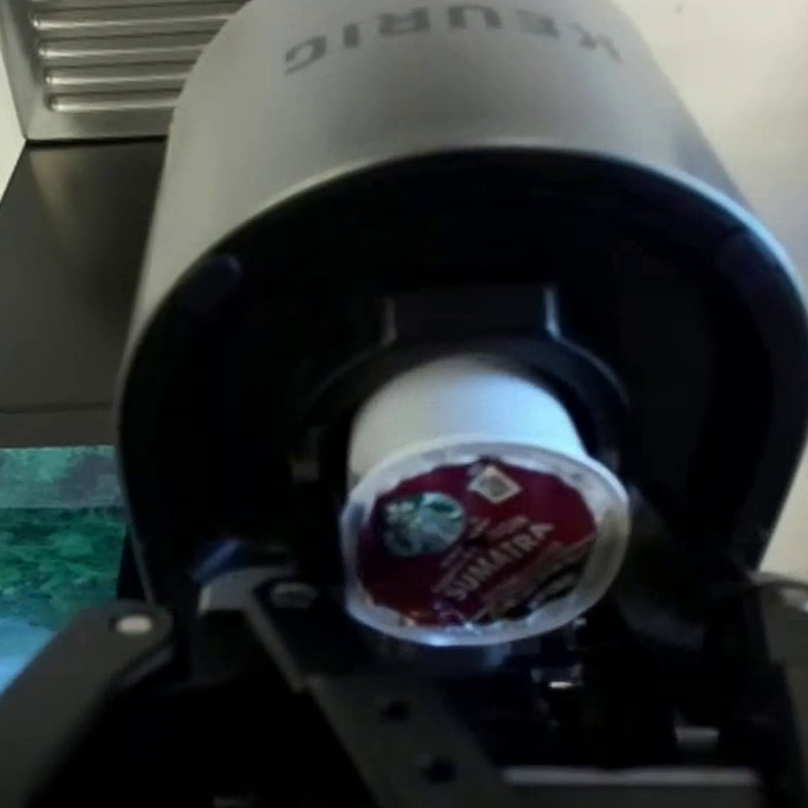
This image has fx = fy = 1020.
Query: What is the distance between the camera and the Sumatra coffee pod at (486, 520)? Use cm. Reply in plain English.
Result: From the viewpoint of this photo, the Sumatra coffee pod at (486, 520) is 14.8 cm away.
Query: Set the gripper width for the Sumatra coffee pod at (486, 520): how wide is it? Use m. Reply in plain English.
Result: The physical width of the Sumatra coffee pod at (486, 520) comes out to 0.040 m.
